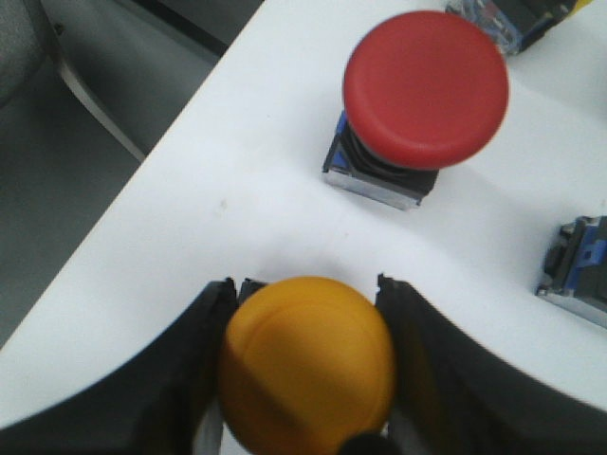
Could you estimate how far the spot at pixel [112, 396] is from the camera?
2.7 in
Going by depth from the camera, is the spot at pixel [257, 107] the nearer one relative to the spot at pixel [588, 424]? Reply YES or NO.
NO
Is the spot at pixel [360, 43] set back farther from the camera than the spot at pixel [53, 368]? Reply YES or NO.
NO
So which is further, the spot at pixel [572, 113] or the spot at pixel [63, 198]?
the spot at pixel [63, 198]
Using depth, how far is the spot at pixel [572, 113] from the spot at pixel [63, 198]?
36.9 in
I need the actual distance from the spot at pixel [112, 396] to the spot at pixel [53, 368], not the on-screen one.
4.6 in
